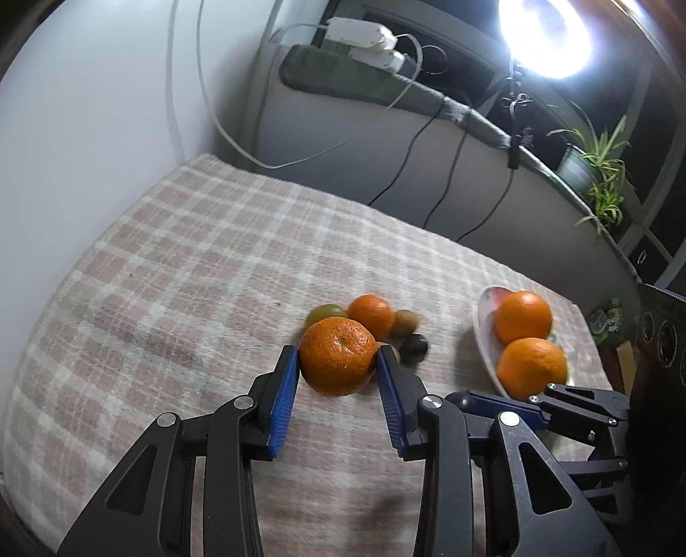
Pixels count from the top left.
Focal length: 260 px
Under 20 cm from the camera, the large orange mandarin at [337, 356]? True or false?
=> true
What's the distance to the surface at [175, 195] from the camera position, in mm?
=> I'd say 243 mm.
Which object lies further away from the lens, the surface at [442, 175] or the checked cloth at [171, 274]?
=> It would be the surface at [442, 175].
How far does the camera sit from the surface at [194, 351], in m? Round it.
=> Somewhere near 0.15 m.
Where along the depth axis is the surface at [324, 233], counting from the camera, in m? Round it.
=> That's 0.28 m.
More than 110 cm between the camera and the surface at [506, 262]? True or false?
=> false
